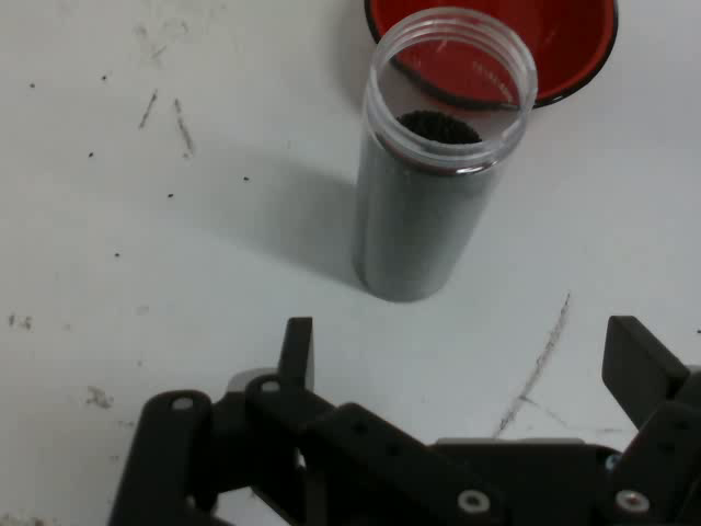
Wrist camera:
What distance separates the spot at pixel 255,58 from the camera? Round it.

18 inches

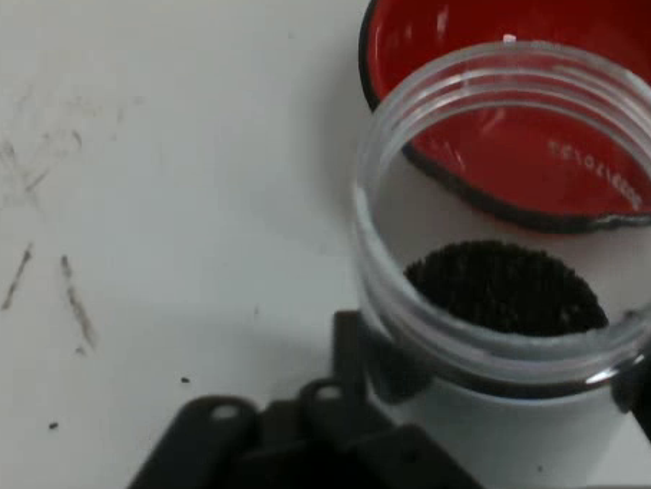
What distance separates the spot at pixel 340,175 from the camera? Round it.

14 inches

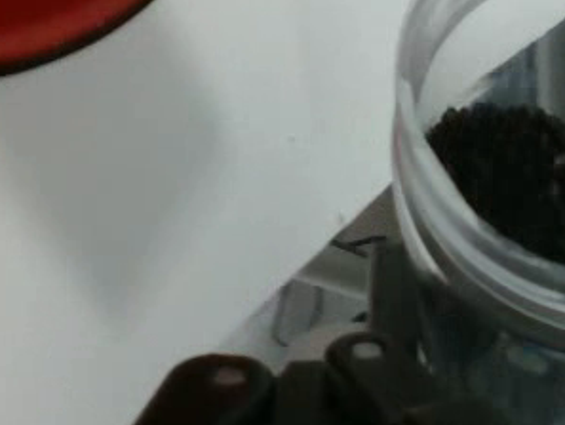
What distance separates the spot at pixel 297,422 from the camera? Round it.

6 inches

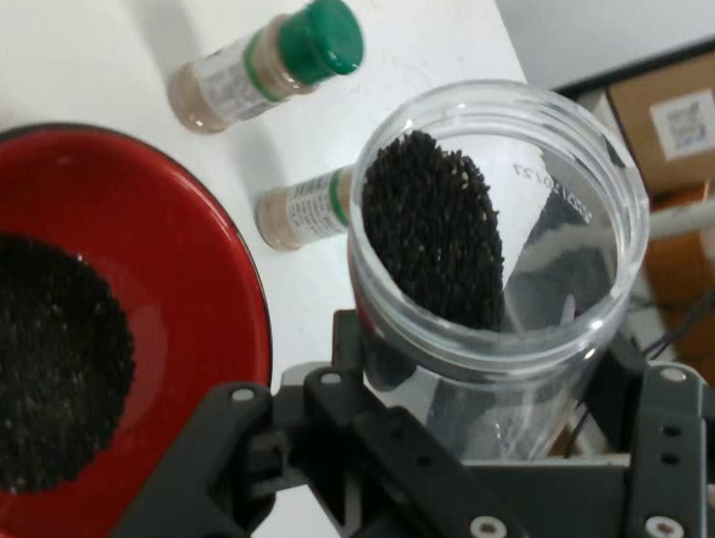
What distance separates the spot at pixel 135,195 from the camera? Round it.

12 inches

